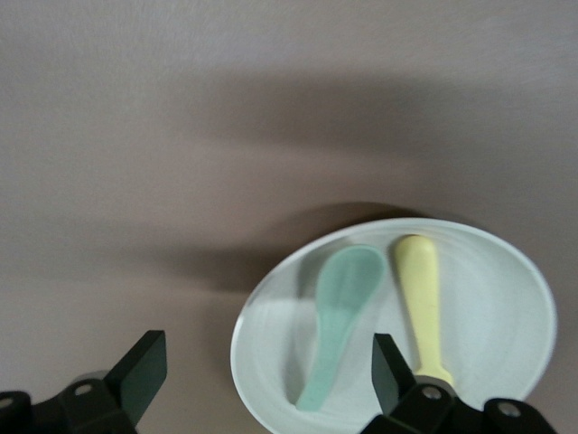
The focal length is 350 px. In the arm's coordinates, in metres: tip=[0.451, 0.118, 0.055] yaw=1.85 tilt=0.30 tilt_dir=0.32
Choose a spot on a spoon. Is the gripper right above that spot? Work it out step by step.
Spoon: pixel (349, 278)
Where the gripper would land: (273, 287)
Gap right in the image ≈ 0.046 m
Gap up in the image ≈ 0.008 m
Image right, in the arm's axes = (cos(yaw), sin(yaw)) = (cos(1.85), sin(1.85)) = (-0.276, 0.961)
Image up, in the arm's axes = (-sin(yaw), cos(yaw)) = (-0.961, -0.276)
Move = gap right × image right + gap up × image up = 0.046 × (-0.276, 0.961) + 0.008 × (-0.961, -0.276) = (-0.020, 0.042) m
Goal = tip + move = (0.451, 0.118) + (-0.020, 0.042) = (0.431, 0.160) m
Distance to move = √((-0.020)² + 0.042²) = 0.047 m
Lined up (within 0.02 m)? 0.047 ≥ 0.02, so no
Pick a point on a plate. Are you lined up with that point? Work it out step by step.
Plate: pixel (498, 311)
Where the gripper would land: (273, 287)
Gap right in the image ≈ 0.148 m
Gap up in the image ≈ -0.026 m
Image right, in the arm's axes = (cos(yaw), sin(yaw)) = (cos(1.85), sin(1.85)) = (-0.276, 0.961)
Image up, in the arm's axes = (-sin(yaw), cos(yaw)) = (-0.961, -0.276)
Move = gap right × image right + gap up × image up = 0.148 × (-0.276, 0.961) + (-0.026) × (-0.961, -0.276) = (-0.016, 0.149) m
Goal = tip + move = (0.451, 0.118) + (-0.016, 0.149) = (0.435, 0.267) m
Distance to move = √((-0.016)² + 0.149²) = 0.150 m
Lined up (within 0.02 m)? 0.150 ≥ 0.02, so no
